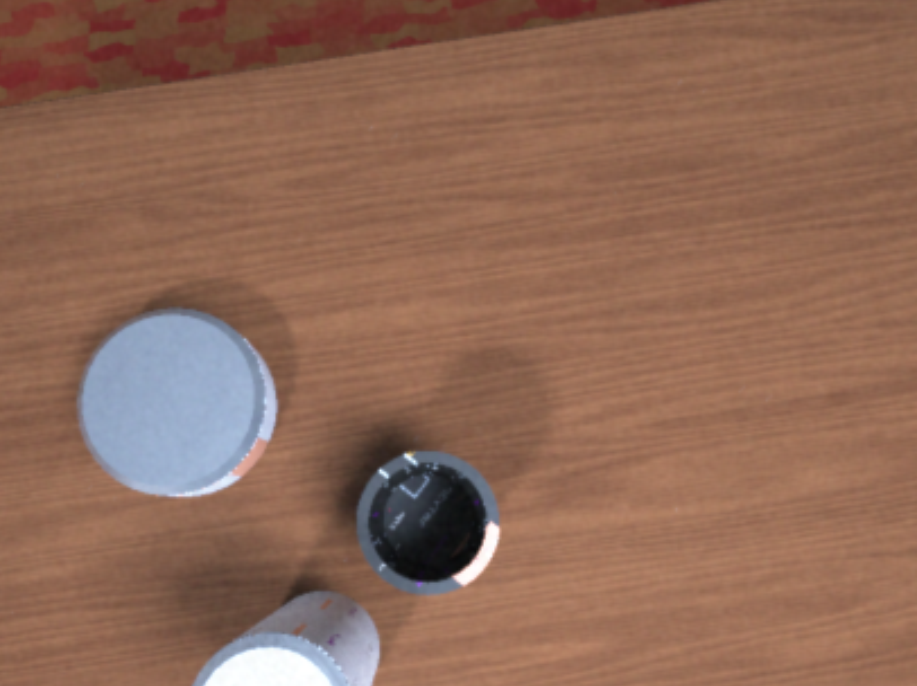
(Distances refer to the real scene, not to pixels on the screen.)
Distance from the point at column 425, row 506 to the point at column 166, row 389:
13.0 cm
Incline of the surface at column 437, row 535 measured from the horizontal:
0 deg
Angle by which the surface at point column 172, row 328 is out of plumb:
90 deg
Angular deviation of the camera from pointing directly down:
12 deg
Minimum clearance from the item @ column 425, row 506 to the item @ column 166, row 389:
5.8 cm
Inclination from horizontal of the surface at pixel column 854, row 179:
0 deg
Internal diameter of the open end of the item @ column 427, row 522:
4.5 cm
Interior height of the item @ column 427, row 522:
7.3 cm
